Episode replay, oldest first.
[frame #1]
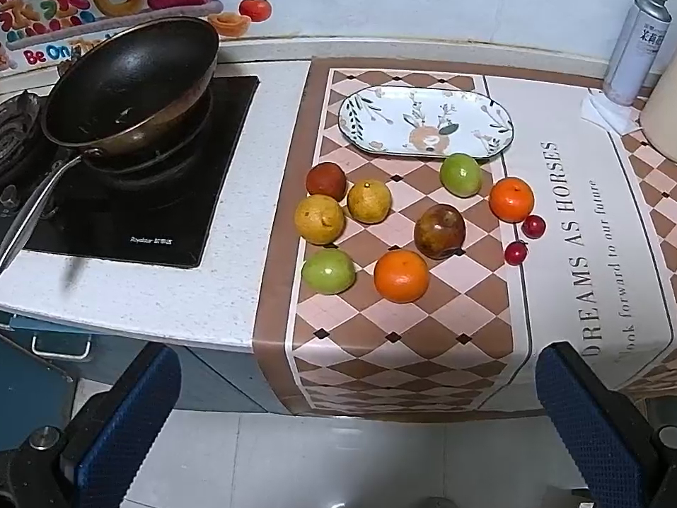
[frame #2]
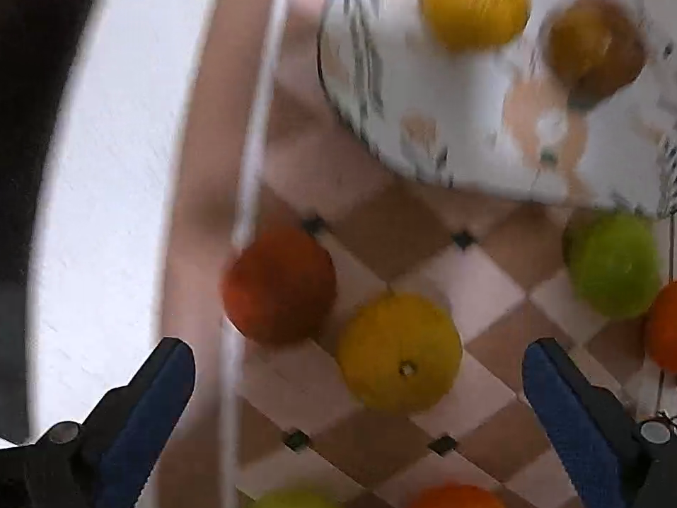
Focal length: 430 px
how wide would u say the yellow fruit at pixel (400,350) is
5.6 cm.
